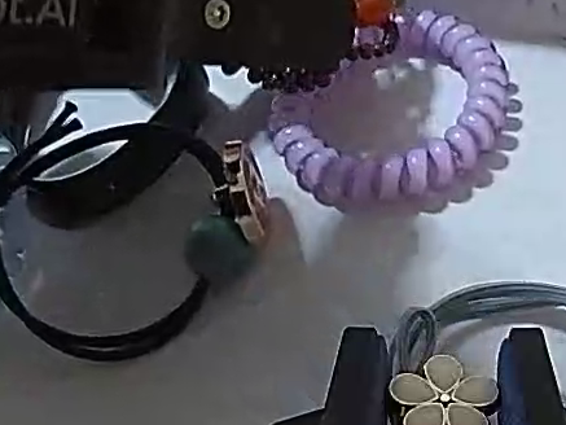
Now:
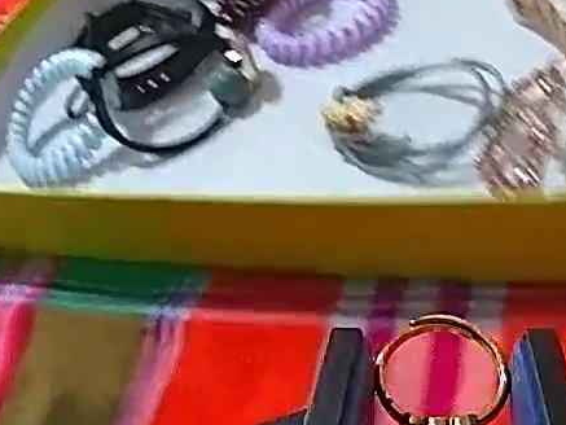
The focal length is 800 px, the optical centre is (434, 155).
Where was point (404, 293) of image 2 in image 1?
out of view
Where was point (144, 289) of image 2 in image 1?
out of view
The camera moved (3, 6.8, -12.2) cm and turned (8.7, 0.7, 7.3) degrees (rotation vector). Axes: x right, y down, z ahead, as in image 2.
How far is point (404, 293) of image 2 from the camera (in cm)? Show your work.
In image 1: out of view, so can't triangulate
Depth ≈ 20.0 cm
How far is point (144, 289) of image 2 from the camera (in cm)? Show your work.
In image 1: out of view, so can't triangulate
Depth ≈ 21.7 cm
